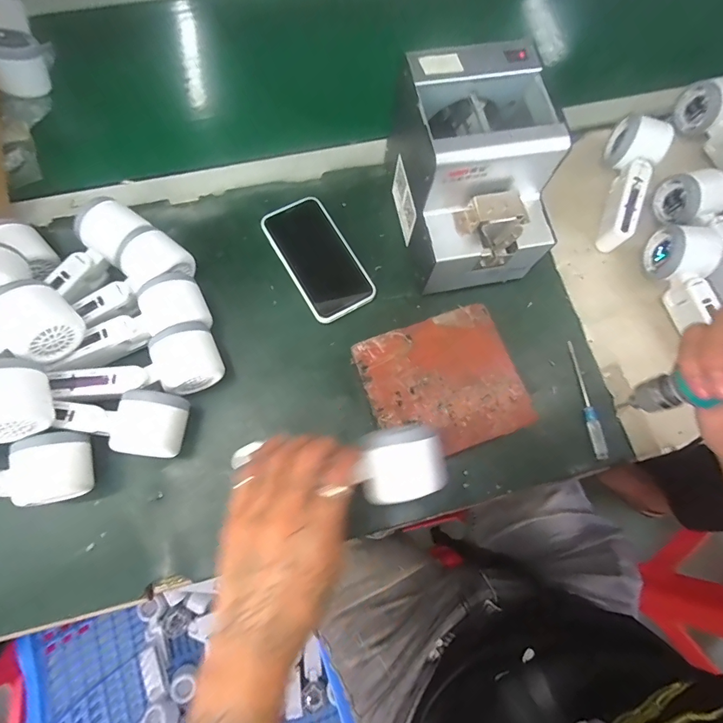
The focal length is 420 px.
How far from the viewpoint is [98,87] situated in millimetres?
902

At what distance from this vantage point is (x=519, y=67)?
1.279ft

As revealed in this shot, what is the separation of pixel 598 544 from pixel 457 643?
23.0cm

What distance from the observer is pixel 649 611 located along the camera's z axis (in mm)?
947

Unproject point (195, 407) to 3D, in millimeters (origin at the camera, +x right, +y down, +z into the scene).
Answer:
(-170, 47, 426)

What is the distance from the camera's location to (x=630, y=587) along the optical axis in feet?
1.690

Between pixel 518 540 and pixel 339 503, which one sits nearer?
pixel 339 503

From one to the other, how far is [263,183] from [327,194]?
8.0 cm

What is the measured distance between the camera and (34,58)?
505mm

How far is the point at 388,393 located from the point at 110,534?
0.291 meters

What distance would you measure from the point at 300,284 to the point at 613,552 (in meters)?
0.519

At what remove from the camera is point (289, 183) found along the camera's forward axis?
0.496 m

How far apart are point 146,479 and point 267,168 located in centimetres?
37.3

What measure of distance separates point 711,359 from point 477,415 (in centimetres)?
18.8

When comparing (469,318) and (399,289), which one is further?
(399,289)

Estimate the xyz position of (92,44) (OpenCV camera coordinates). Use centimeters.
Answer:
(-55.0, -64.7, 85.1)

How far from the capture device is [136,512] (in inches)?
15.71

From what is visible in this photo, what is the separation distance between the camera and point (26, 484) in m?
0.354

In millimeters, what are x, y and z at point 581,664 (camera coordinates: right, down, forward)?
(179, 247, 339)

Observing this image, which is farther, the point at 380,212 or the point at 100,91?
the point at 100,91

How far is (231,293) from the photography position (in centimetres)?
46.0

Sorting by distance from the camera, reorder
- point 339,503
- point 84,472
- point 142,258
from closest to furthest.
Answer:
point 339,503, point 84,472, point 142,258

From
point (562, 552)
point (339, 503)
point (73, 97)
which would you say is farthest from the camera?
point (73, 97)
